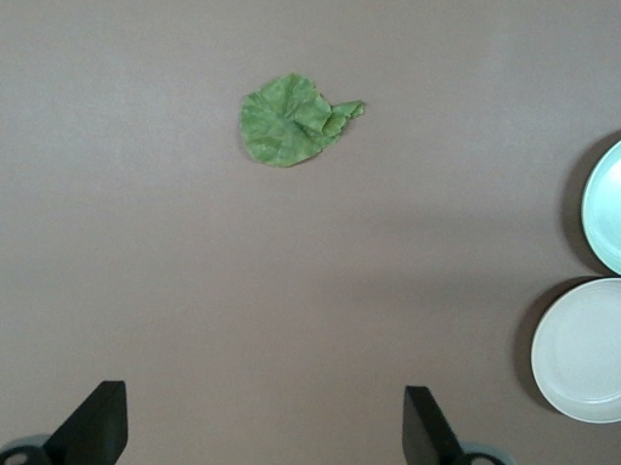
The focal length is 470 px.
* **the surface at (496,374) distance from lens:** 643 mm
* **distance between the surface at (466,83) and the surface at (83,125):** 478 mm
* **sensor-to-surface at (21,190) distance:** 583 mm
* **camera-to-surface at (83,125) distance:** 575 mm
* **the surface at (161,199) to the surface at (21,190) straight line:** 178 mm
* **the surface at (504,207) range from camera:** 611 mm
